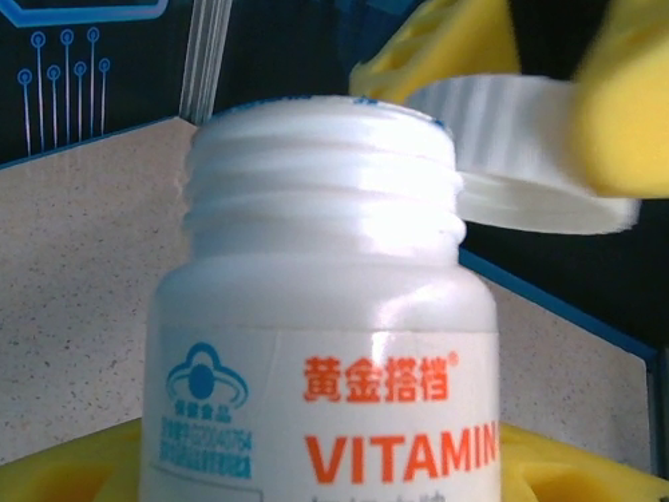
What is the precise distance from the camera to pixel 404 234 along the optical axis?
0.174ft

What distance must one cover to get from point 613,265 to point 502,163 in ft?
2.122

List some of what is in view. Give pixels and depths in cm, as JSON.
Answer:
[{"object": "white ribbed cap", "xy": [509, 155], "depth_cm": 7.4}, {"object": "white vitamin bottle", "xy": [328, 370], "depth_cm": 4.6}]

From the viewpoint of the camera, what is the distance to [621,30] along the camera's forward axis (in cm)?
7.2

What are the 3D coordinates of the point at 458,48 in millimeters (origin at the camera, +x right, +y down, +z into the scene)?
(27, -44, 114)

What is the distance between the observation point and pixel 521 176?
0.074 meters

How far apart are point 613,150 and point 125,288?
0.456 meters

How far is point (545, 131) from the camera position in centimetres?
7.2

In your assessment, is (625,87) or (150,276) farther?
(150,276)

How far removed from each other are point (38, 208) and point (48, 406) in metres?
0.248

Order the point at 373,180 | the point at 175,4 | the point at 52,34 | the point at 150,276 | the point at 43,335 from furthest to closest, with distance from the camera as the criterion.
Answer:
the point at 175,4
the point at 52,34
the point at 150,276
the point at 43,335
the point at 373,180

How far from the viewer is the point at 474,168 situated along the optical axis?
76 millimetres

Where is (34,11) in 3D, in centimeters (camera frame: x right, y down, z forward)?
(-31.8, -25.4, 52.9)

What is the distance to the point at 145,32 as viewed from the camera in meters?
0.673

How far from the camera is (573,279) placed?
67.0 cm

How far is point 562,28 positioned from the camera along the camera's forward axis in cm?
13.7

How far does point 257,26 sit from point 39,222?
1.352ft

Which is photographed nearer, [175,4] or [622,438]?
[622,438]
